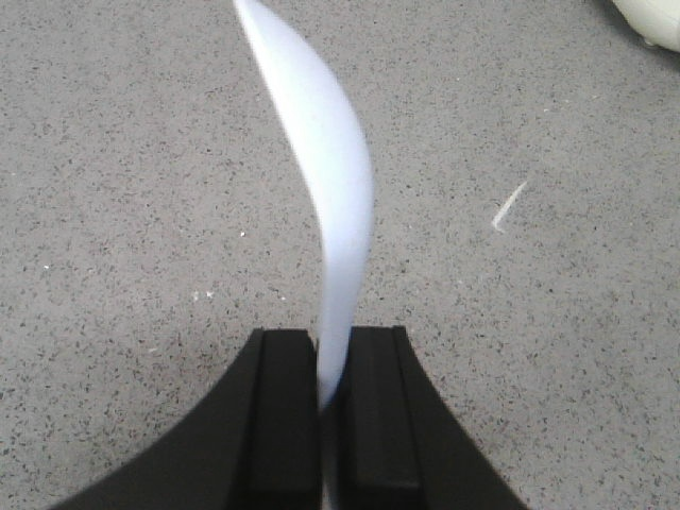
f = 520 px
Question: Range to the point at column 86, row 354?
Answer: 0.302m from the camera.

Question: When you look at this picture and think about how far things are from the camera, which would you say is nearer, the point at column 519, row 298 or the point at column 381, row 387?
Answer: Going with the point at column 381, row 387.

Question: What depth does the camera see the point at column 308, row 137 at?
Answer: Maybe 0.090m.

